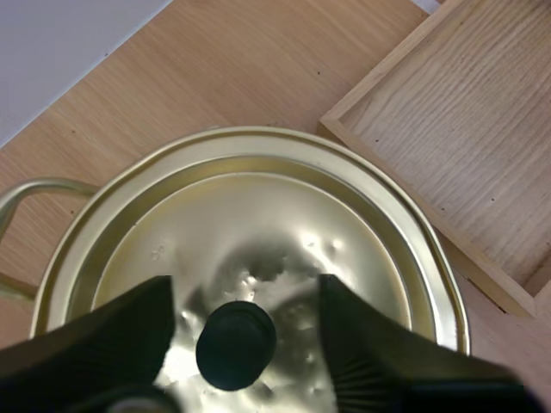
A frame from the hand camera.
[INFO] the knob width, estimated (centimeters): 2
